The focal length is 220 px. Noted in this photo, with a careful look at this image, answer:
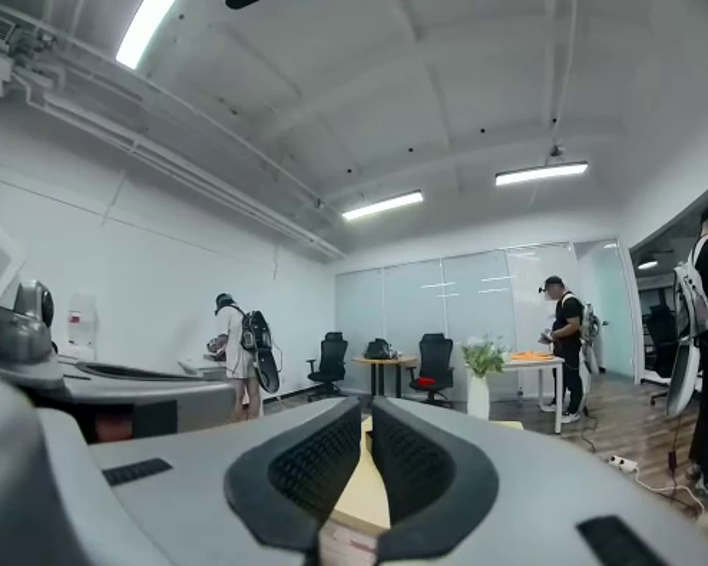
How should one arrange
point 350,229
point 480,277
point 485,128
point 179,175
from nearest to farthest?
point 179,175 < point 485,128 < point 480,277 < point 350,229

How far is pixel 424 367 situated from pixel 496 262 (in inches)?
84.21

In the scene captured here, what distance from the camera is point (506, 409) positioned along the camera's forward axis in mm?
2356

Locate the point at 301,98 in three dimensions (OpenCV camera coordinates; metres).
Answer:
(-0.695, -2.371, 2.307)

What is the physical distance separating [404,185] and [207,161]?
3.27m

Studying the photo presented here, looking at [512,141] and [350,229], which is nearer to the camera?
[512,141]

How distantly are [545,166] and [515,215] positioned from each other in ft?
4.64

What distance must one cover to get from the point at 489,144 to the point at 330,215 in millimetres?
3070

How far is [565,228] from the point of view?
2737mm

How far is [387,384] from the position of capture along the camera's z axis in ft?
11.87

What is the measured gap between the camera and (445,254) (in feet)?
12.26

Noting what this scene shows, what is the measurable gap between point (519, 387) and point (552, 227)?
277.0 cm

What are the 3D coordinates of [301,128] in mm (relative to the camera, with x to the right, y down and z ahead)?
(-781, -2258, 2792)

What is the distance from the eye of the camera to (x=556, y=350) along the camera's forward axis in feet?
5.93

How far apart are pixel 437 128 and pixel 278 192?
2837 millimetres

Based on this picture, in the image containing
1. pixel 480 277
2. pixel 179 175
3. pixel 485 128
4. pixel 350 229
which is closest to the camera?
pixel 179 175

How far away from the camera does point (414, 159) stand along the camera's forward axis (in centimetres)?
311.6

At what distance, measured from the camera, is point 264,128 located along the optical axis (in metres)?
2.68

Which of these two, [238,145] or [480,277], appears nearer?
[238,145]

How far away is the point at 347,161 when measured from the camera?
341.6cm

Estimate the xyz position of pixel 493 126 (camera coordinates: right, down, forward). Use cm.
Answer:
(199.3, -232.5, 244.2)

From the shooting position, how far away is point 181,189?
2.41m

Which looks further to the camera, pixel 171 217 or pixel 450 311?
pixel 450 311
